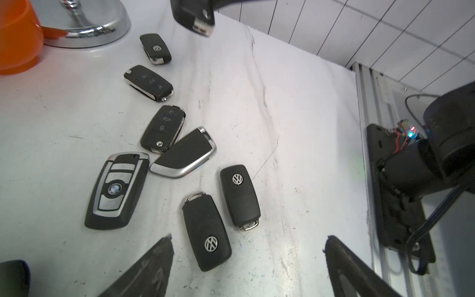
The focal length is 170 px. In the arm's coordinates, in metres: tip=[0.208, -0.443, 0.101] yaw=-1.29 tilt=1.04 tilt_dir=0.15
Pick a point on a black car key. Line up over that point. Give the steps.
Black car key: pixel (203, 222)
Where the gripper would land: (230, 250)
Gap right in the image ≈ -0.027 m
Gap up in the image ≈ 0.022 m
Image right, in the arm's axes = (cos(yaw), sin(yaw)) = (cos(-1.29), sin(-1.29)) = (0.277, -0.961)
Image up, in the arm's axes = (-sin(yaw), cos(yaw)) = (0.961, 0.277)
Move = gap right × image right + gap up × image up = -0.027 × (0.277, -0.961) + 0.022 × (0.961, 0.277) = (0.014, 0.032) m
Target = tip + move = (0.208, -0.443) + (0.014, 0.032) = (0.222, -0.411) m
Length of the move = √(0.014² + 0.032²) = 0.035 m
Lined up already (within 0.02 m)? 0.035 ≥ 0.02, so no
